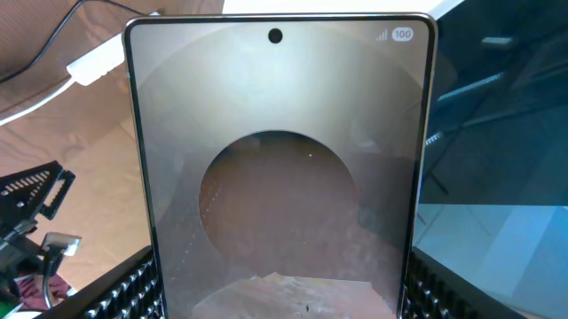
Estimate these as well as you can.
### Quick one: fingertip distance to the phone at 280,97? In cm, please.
approx 5.4 centimetres

